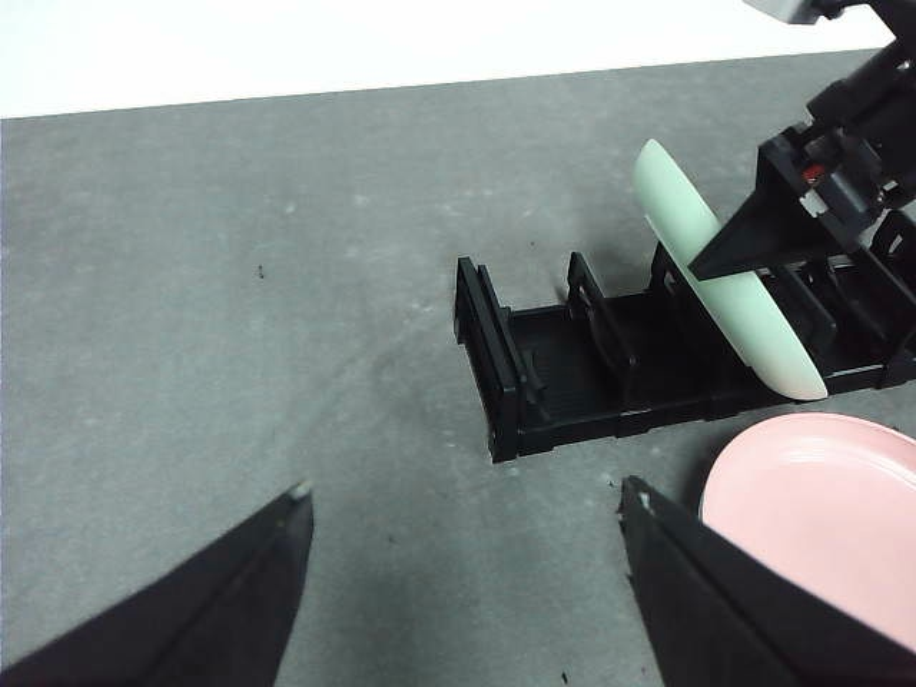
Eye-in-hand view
Input: Along the gripper's forward direction, how far do the fingertips have left to the pink plate at x=830, y=501?
a: 50.8 centimeters
b: 25.4 centimeters
c: 12.7 centimeters
Output: b: 25.4 centimeters
Input: Check the distance from my fingertips to the green plate at x=730, y=286.
a: 26.9 centimeters
b: 16.7 centimeters
Output: a: 26.9 centimeters
Input: Which way should you move, and how far in each direction, so you point directly at the pink plate at x=830, y=501?
a: right by 23.2 centimeters, then down by 17.1 centimeters
b: left by 23.2 centimeters, then up by 17.1 centimeters
c: left by 23.2 centimeters, then down by 17.1 centimeters
d: right by 23.2 centimeters, then up by 17.1 centimeters
Output: a: right by 23.2 centimeters, then down by 17.1 centimeters
